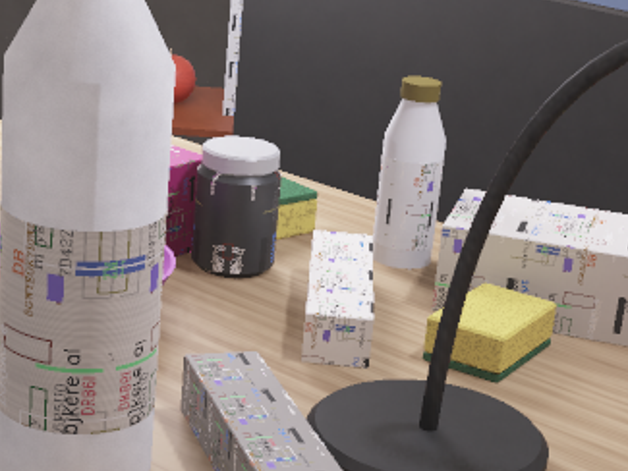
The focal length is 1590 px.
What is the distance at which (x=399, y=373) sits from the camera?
3.472 ft

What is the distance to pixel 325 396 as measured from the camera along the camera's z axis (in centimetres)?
101.3

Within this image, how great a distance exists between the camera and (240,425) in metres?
0.876

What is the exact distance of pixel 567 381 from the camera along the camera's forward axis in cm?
107.2

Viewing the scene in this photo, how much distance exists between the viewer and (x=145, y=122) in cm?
80.2

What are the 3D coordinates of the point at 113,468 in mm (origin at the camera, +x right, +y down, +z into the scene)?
(-109, 126, 859)

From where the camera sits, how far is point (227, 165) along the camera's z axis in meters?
1.165

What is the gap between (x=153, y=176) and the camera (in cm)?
81.8

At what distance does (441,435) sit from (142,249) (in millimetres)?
226

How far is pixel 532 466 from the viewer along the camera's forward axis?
0.911m

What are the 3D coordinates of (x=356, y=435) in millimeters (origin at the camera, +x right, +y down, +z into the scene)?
(25, 116, 924)
